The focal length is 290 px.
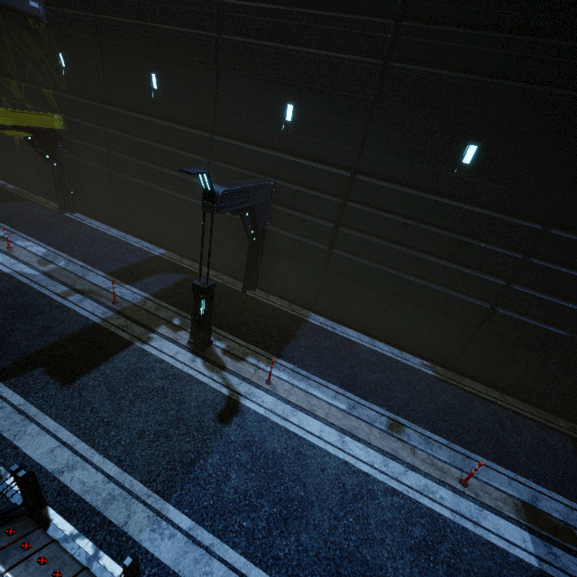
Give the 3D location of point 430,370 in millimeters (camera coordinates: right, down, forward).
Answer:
(5460, 3172, 11094)

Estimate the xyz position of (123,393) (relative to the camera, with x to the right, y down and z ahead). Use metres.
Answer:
(-4.37, 2.78, 7.63)

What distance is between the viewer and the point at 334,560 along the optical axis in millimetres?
5555

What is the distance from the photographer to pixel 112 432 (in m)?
6.73

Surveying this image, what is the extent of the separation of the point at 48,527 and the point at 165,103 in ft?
45.6

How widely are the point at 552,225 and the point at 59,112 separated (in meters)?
21.7

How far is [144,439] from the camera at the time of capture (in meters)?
6.74

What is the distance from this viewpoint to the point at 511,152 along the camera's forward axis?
8.27 meters

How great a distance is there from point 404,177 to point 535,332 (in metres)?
6.74

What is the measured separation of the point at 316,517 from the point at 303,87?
40.1 ft

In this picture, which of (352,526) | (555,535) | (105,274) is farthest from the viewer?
(105,274)

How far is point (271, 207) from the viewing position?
11703 millimetres

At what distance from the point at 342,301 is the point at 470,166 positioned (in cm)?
640

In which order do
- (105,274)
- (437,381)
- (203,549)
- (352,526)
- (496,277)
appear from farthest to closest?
(105,274) > (437,381) > (496,277) > (352,526) > (203,549)

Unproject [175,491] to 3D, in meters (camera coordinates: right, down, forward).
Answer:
(-2.35, 4.21, 5.98)

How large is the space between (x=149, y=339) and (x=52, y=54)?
14695mm

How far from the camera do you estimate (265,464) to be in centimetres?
682

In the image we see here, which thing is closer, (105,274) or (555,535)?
(555,535)

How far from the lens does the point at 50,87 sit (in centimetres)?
1454

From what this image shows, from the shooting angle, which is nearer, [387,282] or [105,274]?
[387,282]

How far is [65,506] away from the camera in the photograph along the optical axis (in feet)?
17.8

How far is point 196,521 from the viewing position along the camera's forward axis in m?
5.63

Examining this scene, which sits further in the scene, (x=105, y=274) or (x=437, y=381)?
(x=105, y=274)
